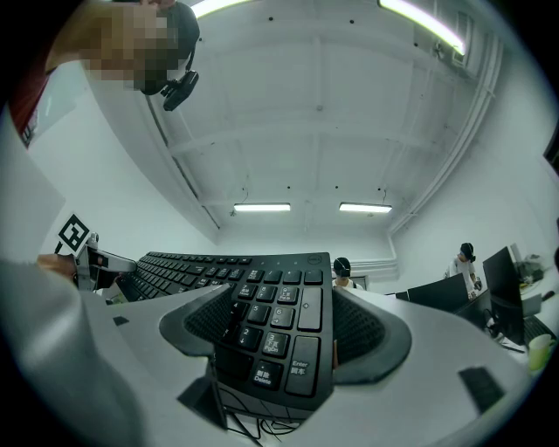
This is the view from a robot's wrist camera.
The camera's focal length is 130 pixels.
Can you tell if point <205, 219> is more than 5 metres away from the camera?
No.
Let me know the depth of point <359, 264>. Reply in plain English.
Maybe 3.10 metres.
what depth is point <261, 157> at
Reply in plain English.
Estimated at 2.42 metres.
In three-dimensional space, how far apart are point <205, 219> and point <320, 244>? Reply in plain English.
Approximately 3.39 metres.
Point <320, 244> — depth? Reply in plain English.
It's about 3.55 metres away.
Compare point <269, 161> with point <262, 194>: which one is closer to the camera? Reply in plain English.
It looks like point <269, 161> is nearer.
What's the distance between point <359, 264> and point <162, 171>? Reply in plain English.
5.13 metres or so.
